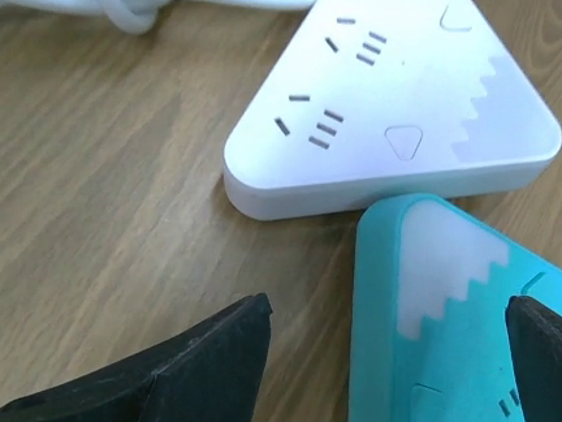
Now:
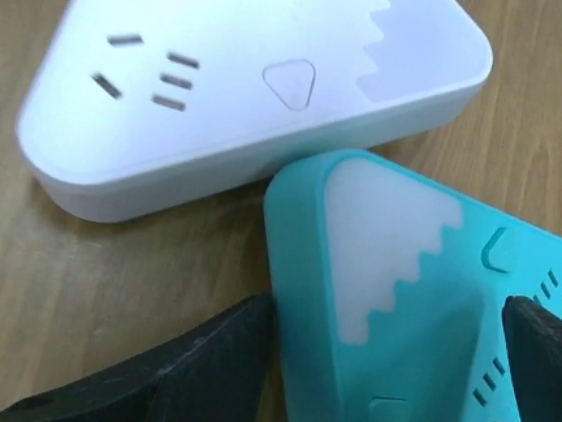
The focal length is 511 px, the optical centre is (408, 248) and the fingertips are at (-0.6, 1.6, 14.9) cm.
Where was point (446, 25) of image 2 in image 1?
[528, 113]
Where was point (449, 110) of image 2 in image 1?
[520, 177]
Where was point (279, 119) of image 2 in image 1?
[390, 164]
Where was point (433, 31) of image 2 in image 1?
[517, 117]
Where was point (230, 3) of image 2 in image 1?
[372, 80]
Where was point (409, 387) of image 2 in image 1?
[445, 382]
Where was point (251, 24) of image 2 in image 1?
[383, 96]
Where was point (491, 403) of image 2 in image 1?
[513, 415]
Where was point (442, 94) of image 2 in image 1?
[516, 164]
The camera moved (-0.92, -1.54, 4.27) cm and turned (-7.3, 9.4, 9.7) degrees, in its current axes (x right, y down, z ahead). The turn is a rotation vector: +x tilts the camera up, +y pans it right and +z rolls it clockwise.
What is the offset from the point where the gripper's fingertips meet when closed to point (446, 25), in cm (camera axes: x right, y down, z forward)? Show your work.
Match in image 1: (528, 113)
Lens distortion: small
Without the rotation = (528, 113) rotated by (7.3, -9.4, -9.7) degrees = (415, 33)
Shift in x = 415 − 446 = -31 px
Pixels from centre = 415 − 408 = 7 px
Depth = (focal length × move right − pixels from centre × move ahead) / shift = (511 × (-0.92) − 7 × 4.27) / (-31) = (-470.12 − 29.89) / (-31) = -500.01 / (-31) = 16.1 cm
Right of the camera = (x − centre x) × depth / focal length = (446 − 408) × 16.1 / 511 = 1.2 cm
Down from the camera = (y − centre y) × depth / focal length = (25 − 248) × 16.1 / 511 = -7.0 cm
Offset = (right, down, depth) − fingertips = (1.2, -7.0, 16.1) − (-0.6, 1.6, 14.9) = (1.8, -8.6, 1.2) cm
Between the fingers? no
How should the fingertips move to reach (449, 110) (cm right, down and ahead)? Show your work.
Match in image 1: (520, 177)
Lens distortion: small
Without the rotation = (520, 177) rotated by (7.3, -9.4, -9.7) degrees = (418, 100)
Shift in x = 418 − 449 = -31 px
Pixels from centre = 418 − 408 = 10 px
Depth = (focal length × move right − pixels from centre × move ahead) / shift = (511 × (-0.92) − 10 × 4.27) / (-31) = (-470.12 − 42.7) / (-31) = -512.82 / (-31) = 16.5 cm
Right of the camera = (x − centre x) × depth / focal length = (449 − 408) × 16.5 / 511 = 1.3 cm
Down from the camera = (y − centre y) × depth / focal length = (110 − 248) × 16.5 / 511 = -4.5 cm
Offset = (right, down, depth) − fingertips = (1.3, -4.5, 16.5) − (-0.6, 1.6, 14.9) = (1.9, -6.1, 1.6) cm
Between the fingers? no
